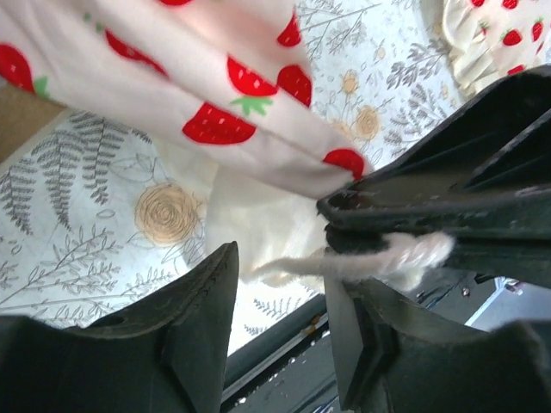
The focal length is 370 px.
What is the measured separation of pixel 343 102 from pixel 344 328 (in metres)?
0.24

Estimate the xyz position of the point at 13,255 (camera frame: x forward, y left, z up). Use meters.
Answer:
(0.193, 0.136, -0.026)

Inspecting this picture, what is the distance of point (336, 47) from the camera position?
297 mm

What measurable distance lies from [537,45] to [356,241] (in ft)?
1.33

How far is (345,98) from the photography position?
30.6 cm

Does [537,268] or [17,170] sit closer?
[537,268]

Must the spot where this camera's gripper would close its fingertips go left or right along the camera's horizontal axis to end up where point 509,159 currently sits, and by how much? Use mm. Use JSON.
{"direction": "right", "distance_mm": 59}

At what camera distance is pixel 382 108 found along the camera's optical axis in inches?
13.01

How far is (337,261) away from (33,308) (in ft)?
0.59

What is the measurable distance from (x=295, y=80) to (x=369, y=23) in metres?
0.25

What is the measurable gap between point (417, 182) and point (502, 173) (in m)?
0.02

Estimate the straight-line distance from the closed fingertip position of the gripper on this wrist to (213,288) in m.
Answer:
0.05

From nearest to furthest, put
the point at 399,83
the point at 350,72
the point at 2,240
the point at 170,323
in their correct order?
the point at 170,323, the point at 2,240, the point at 350,72, the point at 399,83

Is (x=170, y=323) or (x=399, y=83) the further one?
(x=399, y=83)

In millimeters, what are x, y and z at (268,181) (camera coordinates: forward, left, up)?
(105, 2, 7)

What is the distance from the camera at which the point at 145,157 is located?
22.5cm

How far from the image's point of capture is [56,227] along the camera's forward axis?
20.3cm

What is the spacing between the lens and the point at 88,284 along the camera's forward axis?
21.3cm

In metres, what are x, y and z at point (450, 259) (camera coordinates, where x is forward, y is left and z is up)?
(0.092, -0.044, -0.013)

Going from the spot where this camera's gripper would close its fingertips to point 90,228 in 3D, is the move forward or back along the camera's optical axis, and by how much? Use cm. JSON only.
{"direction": "forward", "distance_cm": 6.3}

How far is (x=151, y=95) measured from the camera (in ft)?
0.28

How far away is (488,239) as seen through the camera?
0.290 feet

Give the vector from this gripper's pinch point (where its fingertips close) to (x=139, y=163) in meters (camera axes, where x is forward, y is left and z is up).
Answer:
(0.075, 0.083, 0.046)

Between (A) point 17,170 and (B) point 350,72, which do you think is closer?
(A) point 17,170

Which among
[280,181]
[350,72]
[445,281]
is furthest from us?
[445,281]

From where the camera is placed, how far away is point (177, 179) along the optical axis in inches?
9.32

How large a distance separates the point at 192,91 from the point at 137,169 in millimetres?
152
